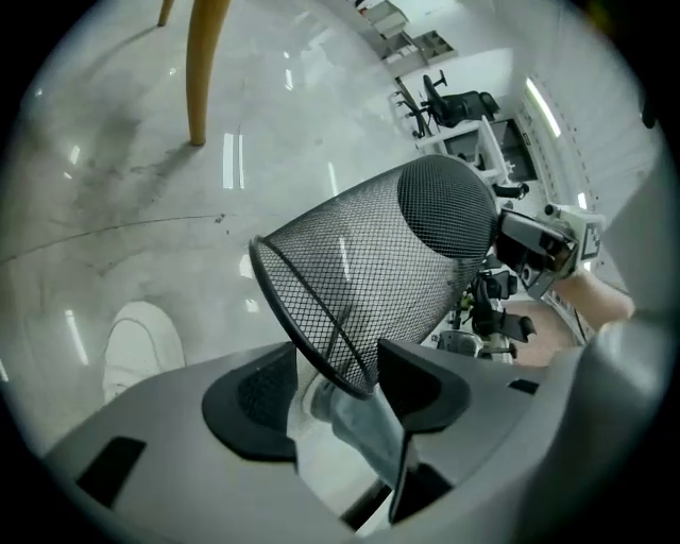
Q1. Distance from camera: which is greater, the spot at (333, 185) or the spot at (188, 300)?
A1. spot at (333, 185)

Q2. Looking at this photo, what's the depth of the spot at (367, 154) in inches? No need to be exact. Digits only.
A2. 21

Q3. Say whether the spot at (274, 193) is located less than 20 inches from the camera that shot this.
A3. Yes

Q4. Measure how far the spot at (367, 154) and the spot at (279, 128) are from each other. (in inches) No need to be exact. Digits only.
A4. 15

